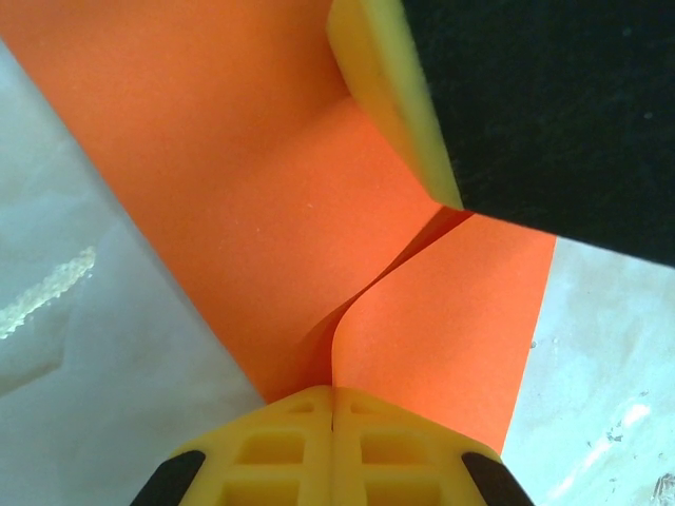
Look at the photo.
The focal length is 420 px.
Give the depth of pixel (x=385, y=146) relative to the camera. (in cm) Along the camera's viewing axis, pixel (x=385, y=146) is 8.9cm out.
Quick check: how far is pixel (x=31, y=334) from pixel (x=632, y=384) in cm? Pixel (x=632, y=384) lies at a distance from pixel (x=31, y=334) of about 16.1cm.
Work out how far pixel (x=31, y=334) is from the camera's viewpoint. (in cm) In this image, the depth of pixel (x=31, y=334) is roughly 7.2cm.
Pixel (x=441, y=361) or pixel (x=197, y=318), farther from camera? Between pixel (x=441, y=361) and pixel (x=197, y=318), the object deeper in the scene is pixel (x=441, y=361).
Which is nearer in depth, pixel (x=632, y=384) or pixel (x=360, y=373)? For pixel (x=632, y=384) versus pixel (x=360, y=373), closer to the camera is pixel (x=360, y=373).
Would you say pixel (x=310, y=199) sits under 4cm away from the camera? No.
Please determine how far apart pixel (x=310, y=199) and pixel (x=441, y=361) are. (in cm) Straight-line distance, pixel (x=310, y=199) to pixel (x=441, y=361): 5.2cm.
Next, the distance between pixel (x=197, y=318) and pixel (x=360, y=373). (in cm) Straight-line distance, pixel (x=197, y=318) to pixel (x=360, y=373): 3.9cm.
